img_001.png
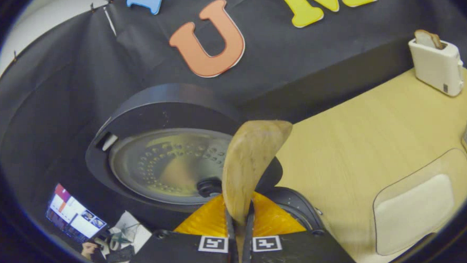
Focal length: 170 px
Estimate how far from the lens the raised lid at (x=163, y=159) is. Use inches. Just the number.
6.8
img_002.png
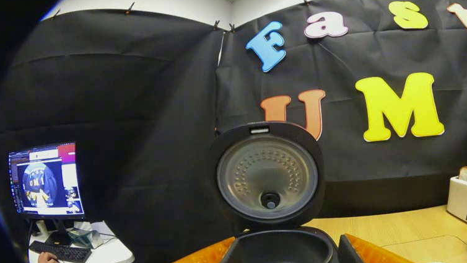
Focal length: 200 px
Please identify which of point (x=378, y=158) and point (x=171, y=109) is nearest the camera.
point (x=378, y=158)
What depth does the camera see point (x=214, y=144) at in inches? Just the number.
14.1
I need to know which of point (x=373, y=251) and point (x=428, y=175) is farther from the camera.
point (x=428, y=175)
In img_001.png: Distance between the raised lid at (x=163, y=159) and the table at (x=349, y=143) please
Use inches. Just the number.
20.0
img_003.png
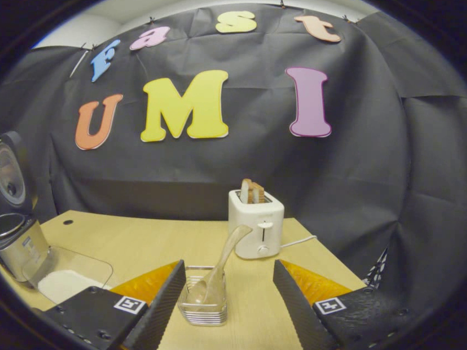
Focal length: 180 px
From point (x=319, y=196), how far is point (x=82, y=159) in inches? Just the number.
35.2
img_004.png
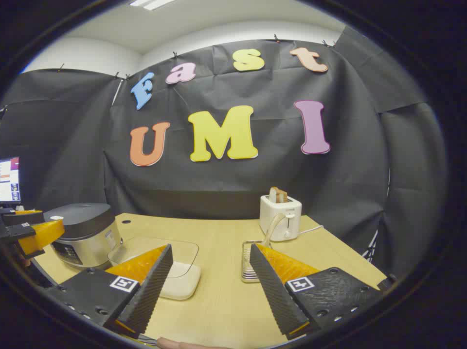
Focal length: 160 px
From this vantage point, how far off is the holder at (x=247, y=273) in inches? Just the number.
11.2
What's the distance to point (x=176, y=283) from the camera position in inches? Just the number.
9.3
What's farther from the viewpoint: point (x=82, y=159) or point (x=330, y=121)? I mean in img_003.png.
point (x=82, y=159)
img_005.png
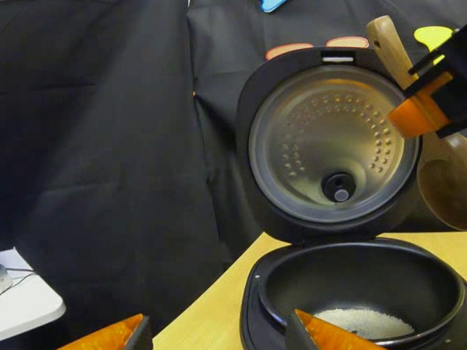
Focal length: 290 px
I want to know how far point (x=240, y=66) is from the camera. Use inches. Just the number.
31.3
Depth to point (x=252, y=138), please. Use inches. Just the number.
11.8
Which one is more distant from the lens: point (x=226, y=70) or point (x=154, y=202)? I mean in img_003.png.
point (x=154, y=202)
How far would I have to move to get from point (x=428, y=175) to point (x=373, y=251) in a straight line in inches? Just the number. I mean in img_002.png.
26.0
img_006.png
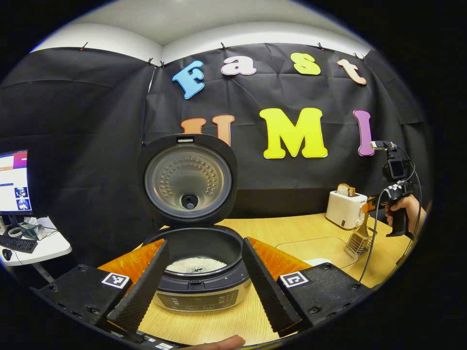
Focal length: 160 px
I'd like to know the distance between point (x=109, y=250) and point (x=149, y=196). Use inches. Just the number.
30.4
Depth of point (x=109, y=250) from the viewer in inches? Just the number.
23.9
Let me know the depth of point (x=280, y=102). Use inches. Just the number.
26.0
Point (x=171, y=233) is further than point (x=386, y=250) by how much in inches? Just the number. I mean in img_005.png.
23.3
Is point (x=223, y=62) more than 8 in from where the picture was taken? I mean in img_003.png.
yes
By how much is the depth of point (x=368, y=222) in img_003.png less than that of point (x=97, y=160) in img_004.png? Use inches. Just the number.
9.8
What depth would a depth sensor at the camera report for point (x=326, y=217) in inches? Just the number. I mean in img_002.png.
25.1
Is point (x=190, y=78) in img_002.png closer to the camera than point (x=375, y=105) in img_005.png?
no
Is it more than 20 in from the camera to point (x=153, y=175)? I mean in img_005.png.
yes
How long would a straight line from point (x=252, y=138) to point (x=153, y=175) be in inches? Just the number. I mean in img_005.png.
23.6
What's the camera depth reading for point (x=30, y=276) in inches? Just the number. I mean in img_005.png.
17.8
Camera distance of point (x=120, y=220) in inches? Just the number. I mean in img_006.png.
27.6
